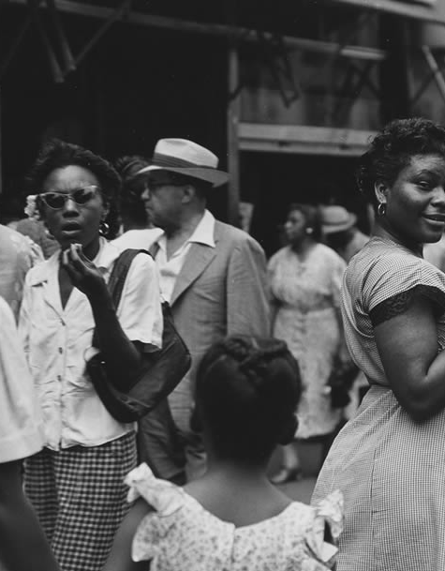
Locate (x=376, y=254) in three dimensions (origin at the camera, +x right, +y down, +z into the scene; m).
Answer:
(0.38, -0.08, 3.50)

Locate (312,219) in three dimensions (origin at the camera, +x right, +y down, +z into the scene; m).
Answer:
(0.60, -0.43, 9.44)

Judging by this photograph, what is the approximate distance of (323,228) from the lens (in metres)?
11.0

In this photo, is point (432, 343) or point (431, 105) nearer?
point (432, 343)

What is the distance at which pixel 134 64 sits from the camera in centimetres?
1170

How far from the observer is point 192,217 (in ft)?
19.1

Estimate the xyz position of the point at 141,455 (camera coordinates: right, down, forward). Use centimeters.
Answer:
(-31, 66, 548)

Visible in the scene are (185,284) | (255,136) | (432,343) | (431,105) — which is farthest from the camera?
(431,105)

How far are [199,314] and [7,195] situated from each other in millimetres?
3119

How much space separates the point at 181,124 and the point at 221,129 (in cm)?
38

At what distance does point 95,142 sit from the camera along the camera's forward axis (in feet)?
38.3

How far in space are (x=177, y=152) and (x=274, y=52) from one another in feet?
21.3

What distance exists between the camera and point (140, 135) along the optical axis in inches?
463

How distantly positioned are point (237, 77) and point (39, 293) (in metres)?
7.61

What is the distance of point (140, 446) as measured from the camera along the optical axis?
5.44m

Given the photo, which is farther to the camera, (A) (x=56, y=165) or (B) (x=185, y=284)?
(B) (x=185, y=284)

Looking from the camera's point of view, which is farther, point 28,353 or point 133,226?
point 133,226

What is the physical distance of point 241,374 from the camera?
2526mm

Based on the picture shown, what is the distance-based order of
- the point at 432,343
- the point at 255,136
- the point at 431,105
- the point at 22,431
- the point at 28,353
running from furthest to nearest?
the point at 431,105 → the point at 255,136 → the point at 28,353 → the point at 432,343 → the point at 22,431

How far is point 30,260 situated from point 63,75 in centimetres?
486

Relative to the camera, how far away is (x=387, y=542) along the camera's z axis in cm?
339

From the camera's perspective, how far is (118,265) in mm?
4304

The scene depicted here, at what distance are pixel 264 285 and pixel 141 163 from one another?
0.91 meters
